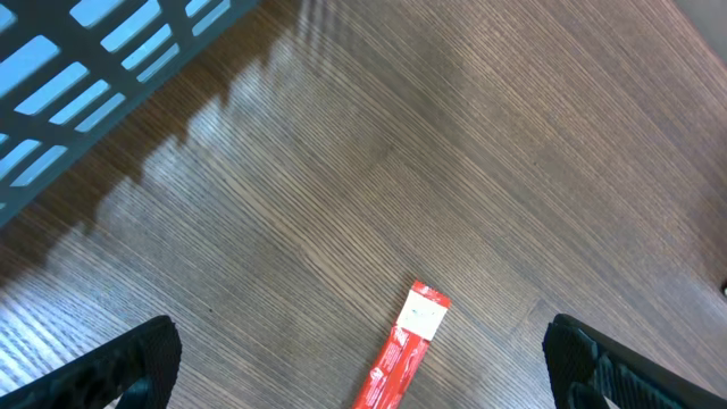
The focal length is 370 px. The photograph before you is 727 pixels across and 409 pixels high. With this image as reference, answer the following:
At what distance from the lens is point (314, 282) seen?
24.7 centimetres

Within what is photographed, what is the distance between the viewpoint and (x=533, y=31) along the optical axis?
29.1 centimetres

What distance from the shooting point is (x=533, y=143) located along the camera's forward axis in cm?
28.7

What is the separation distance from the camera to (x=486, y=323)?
0.895ft

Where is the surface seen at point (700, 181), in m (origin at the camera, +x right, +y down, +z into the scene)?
(0.296, -0.021, 0.322)

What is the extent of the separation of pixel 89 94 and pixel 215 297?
132mm

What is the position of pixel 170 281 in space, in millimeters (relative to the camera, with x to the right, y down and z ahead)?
(-120, 47, 228)

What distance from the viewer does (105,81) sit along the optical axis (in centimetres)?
15.9

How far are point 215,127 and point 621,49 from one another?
0.333 metres

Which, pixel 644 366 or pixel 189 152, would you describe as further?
pixel 189 152

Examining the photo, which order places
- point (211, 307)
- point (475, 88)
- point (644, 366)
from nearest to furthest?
point (644, 366) → point (211, 307) → point (475, 88)

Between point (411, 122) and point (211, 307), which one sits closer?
point (211, 307)

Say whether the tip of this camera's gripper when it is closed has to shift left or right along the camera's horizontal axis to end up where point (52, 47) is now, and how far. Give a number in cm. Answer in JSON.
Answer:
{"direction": "left", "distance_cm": 10.5}

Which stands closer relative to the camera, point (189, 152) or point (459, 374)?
point (189, 152)

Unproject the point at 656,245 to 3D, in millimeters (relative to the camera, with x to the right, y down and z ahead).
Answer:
(247, 34, 309)

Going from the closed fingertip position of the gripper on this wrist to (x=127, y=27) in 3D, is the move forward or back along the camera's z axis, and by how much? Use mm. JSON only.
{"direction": "forward", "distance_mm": 48}

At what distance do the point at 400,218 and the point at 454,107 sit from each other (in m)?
0.093

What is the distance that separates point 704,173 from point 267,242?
0.377m

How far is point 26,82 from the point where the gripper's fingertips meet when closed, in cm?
13.9

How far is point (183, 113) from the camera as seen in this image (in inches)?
9.18

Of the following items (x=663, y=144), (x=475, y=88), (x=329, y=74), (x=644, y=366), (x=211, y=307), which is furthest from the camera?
(x=663, y=144)

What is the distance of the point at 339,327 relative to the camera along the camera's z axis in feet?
0.817

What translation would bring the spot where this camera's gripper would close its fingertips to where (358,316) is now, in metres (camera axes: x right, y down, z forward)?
(-0.003, 0.042, 0.157)

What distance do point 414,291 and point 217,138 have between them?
165 mm

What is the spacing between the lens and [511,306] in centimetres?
27.8

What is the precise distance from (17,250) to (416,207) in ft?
0.803

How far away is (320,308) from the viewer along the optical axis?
247mm
